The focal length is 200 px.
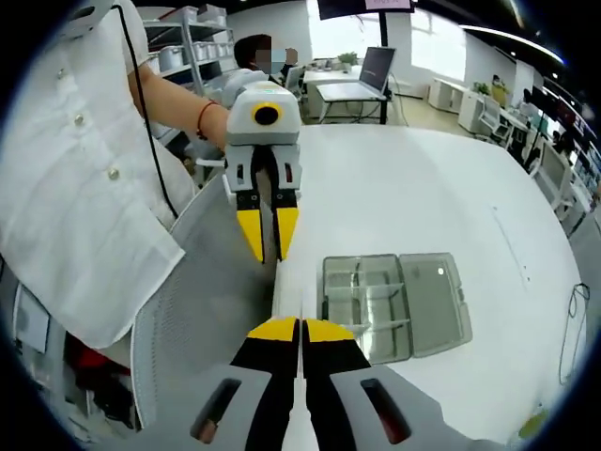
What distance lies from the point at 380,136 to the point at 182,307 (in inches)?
29.44

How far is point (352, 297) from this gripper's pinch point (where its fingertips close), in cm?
19.0

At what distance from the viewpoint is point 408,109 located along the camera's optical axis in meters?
2.979

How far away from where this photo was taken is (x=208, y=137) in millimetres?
252

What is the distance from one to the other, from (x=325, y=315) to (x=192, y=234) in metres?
0.207

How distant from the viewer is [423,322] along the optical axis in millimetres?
227

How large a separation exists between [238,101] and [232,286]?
0.802 ft

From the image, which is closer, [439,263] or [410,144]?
[439,263]

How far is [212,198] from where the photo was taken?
0.927 ft

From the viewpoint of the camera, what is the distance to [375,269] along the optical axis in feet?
1.012

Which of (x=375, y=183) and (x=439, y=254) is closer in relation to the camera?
(x=439, y=254)

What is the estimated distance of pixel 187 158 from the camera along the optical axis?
171.5 cm

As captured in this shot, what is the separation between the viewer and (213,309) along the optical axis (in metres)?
0.234

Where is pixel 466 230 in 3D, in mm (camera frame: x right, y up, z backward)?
(378, -1, -340)

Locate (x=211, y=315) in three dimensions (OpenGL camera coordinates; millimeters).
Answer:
(-119, -113, -228)

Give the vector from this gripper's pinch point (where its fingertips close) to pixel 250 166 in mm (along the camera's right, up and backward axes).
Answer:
(-56, 127, -67)

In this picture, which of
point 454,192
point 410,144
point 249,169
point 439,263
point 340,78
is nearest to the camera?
point 249,169

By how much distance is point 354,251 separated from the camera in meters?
0.350

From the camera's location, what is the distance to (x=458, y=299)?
0.234 meters

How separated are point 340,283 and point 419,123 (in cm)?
340.8

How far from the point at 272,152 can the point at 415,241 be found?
310 millimetres

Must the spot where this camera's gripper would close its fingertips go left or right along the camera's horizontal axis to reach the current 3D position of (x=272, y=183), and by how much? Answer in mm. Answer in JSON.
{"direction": "left", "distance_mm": 35}

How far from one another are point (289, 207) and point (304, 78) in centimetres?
234.6

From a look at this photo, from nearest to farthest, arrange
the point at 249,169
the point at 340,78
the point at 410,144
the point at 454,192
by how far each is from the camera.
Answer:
the point at 249,169 < the point at 454,192 < the point at 410,144 < the point at 340,78

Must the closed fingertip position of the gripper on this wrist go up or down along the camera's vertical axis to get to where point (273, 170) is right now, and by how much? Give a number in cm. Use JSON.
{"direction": "up", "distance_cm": 12.7}

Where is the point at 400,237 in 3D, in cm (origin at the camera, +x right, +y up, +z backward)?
(19.4, -1.3, -35.6)
